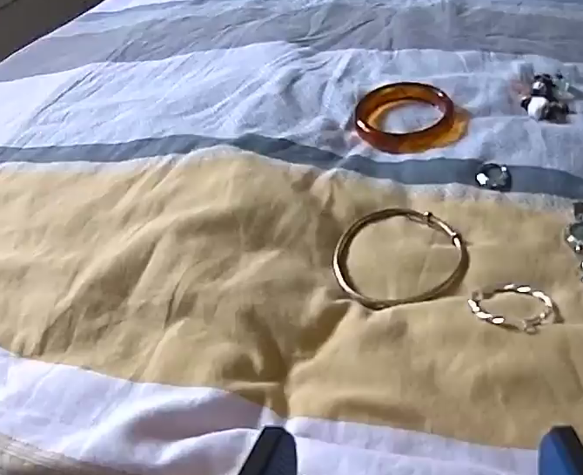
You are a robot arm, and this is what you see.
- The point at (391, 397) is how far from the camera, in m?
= 0.211
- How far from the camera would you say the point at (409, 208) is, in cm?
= 30.5
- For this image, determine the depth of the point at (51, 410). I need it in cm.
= 23.5
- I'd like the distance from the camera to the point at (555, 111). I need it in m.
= 0.369
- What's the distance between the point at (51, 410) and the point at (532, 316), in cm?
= 23.5
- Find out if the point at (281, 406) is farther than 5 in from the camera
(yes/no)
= Yes.
